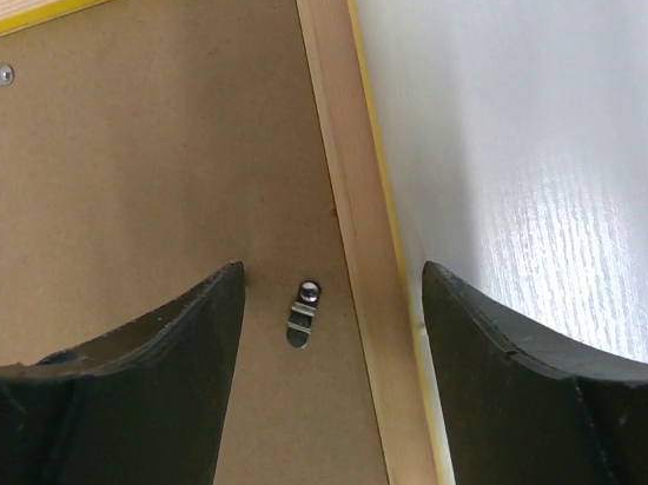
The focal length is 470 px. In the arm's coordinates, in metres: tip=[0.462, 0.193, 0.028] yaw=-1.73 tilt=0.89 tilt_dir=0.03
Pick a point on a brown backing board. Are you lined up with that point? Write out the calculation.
Brown backing board: at (147, 154)
Where the gripper would land, going straight down: (337, 265)
Error right in the image: about -0.076 m
Error up in the image: about 0.042 m
Image right, in the arm's axes = (cos(yaw), sin(yaw)) = (cos(-1.73), sin(-1.73)) = (-0.159, -0.987)
Image up, in the arm's axes = (-sin(yaw), cos(yaw)) = (0.987, -0.159)
Move = error right * image right + error up * image up = -0.076 * (-0.159, -0.987) + 0.042 * (0.987, -0.159) = (0.054, 0.068) m
Goal = tip + move = (0.462, 0.193) + (0.054, 0.068) = (0.516, 0.261) m
Length of the move = sqrt(0.054^2 + 0.068^2) = 0.087 m
Lined up (within 0.02 m)? 0.087 >= 0.02, so no
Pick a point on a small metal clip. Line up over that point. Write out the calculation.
Small metal clip: at (308, 297)
Where the gripper would land, going straight down: (337, 265)
Error right in the image: about -0.010 m
Error up in the image: about -0.012 m
Image right, in the arm's axes = (cos(yaw), sin(yaw)) = (cos(-1.73), sin(-1.73)) = (-0.159, -0.987)
Image up, in the arm's axes = (-sin(yaw), cos(yaw)) = (0.987, -0.159)
Move = error right * image right + error up * image up = -0.010 * (-0.159, -0.987) + (-0.012) * (0.987, -0.159) = (-0.010, 0.012) m
Goal = tip + move = (0.462, 0.193) + (-0.010, 0.012) = (0.452, 0.205) m
Length of the move = sqrt((-0.010)^2 + 0.012^2) = 0.016 m
Already lined up (within 0.02 m)? 0.016 < 0.02, so yes
